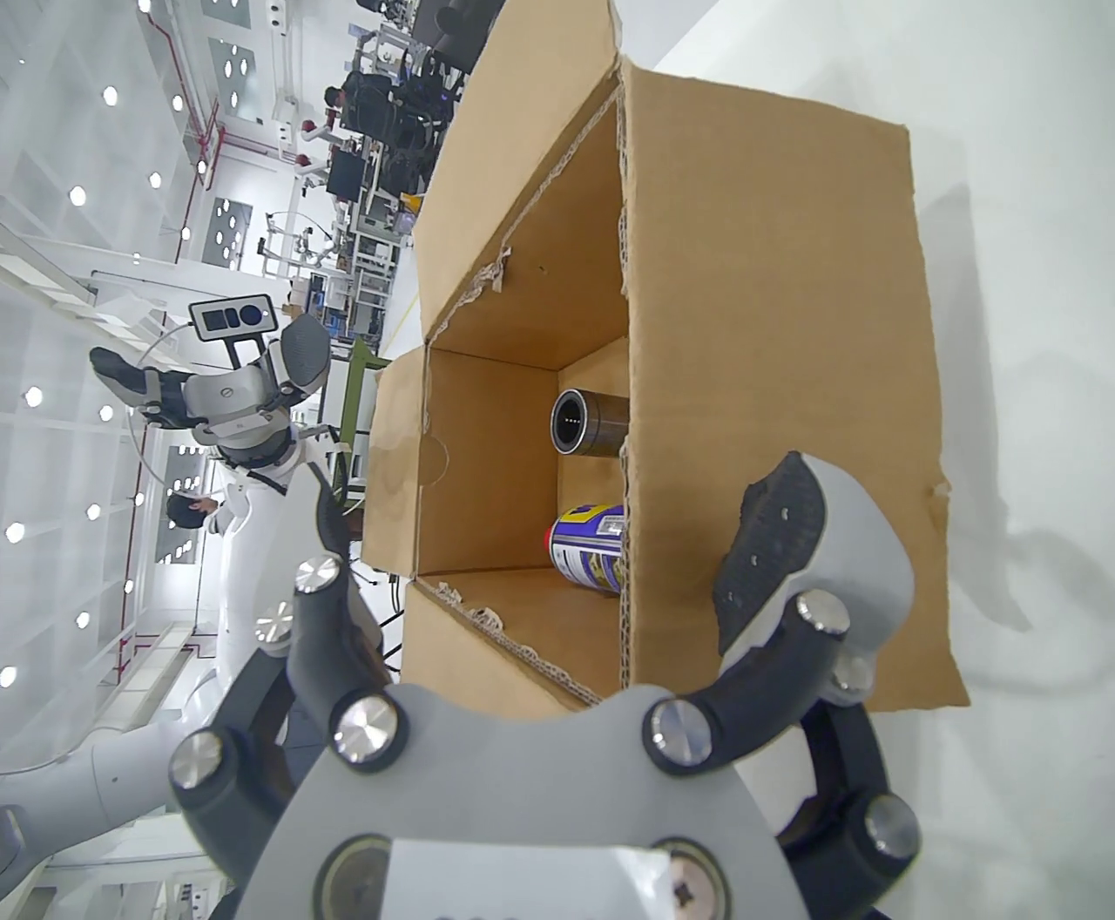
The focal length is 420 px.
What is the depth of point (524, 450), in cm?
46.2
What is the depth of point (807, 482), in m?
0.08
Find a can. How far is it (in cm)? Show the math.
Position in the image: (586, 537)
Endpoints: (583, 586), (587, 505)
Apparent size = sqrt((587 - 583)^2 + (586 - 505)^2) = 81 px
Physical size: about 6.0 cm
Depth = focal length * physical size / apparent size = 420 * 6.0 / 81 = 31.1 cm
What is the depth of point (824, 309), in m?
0.14
